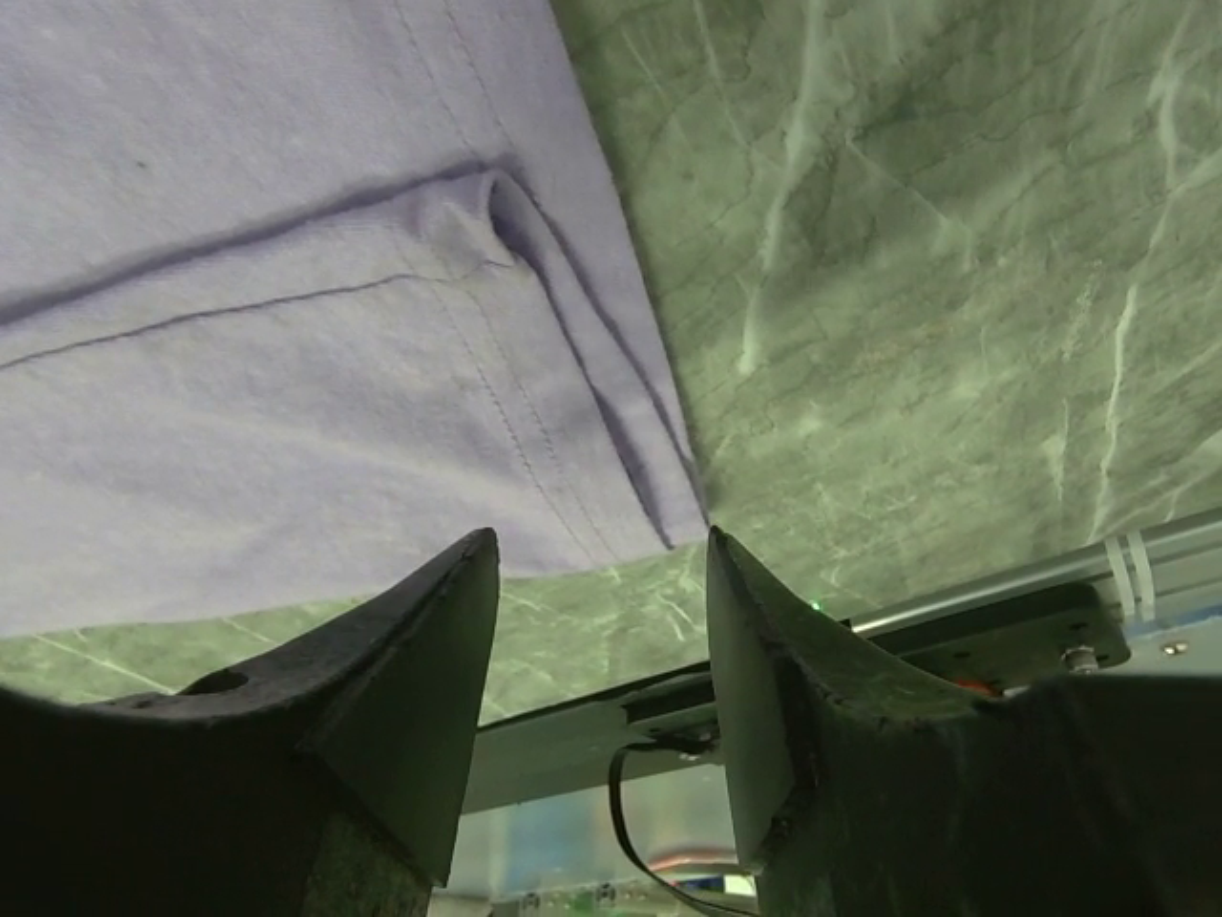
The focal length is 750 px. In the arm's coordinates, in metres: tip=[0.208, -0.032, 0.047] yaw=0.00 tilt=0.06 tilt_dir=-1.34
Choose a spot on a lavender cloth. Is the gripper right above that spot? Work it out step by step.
Lavender cloth: pixel (329, 325)
Where the gripper would land: (602, 401)
Gap right in the picture: about -0.054 m
Gap up in the picture: about 0.026 m
Picture right, in the arm's axes = (cos(yaw), sin(yaw)) = (cos(0.00), sin(0.00)) = (1.000, 0.000)
Picture up, in the arm's axes = (-sin(yaw), cos(yaw)) = (0.000, 1.000)
Move = gap right * picture right + gap up * picture up = -0.054 * (1.000, 0.000) + 0.026 * (0.000, 1.000) = (-0.054, 0.026) m
New position = tip + move = (0.208, -0.032) + (-0.054, 0.026) = (0.154, -0.006) m
Distance to move = sqrt((-0.054)^2 + 0.026^2) = 0.060 m
Lined up (within 0.02 m)? 0.060 >= 0.02, so no
